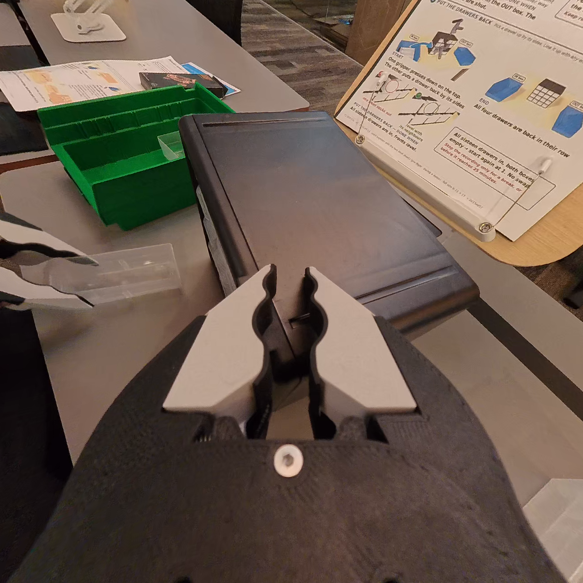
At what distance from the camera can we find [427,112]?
309mm

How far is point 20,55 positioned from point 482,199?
1129 millimetres

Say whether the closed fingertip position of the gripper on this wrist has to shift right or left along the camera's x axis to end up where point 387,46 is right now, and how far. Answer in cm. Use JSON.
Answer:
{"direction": "right", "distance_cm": 12.8}

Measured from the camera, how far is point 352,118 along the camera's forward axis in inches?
13.65

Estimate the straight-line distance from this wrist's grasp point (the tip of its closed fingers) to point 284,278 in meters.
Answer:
0.008

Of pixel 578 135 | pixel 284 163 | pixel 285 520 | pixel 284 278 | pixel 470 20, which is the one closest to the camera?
pixel 285 520

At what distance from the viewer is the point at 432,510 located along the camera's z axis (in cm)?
4.3

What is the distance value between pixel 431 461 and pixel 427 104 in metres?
0.401

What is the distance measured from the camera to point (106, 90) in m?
0.557

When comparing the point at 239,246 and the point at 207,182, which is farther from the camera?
the point at 207,182

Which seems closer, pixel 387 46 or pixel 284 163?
pixel 284 163

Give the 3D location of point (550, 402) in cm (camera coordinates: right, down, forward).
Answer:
(38.8, 16.6, 36.6)

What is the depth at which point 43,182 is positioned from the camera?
0.444m

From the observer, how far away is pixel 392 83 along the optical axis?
327mm

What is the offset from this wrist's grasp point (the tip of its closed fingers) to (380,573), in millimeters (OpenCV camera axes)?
(13, 57, -115)

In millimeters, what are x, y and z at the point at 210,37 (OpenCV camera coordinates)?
(-292, -917, 882)

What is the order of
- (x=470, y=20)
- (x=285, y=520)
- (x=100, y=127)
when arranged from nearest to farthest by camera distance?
(x=285, y=520) → (x=470, y=20) → (x=100, y=127)

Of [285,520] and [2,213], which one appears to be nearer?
[285,520]

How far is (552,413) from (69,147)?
2.936ft

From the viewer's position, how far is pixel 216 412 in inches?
2.46

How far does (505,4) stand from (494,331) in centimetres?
42.8

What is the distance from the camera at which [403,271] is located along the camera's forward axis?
0.555 feet

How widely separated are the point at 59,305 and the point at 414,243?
0.373 m

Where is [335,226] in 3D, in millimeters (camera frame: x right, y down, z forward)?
(33, -48, 183)

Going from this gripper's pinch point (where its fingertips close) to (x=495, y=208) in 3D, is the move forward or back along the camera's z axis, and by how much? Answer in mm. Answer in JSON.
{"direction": "forward", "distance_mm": 127}

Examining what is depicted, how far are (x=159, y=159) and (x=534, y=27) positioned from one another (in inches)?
23.62

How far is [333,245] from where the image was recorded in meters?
0.173
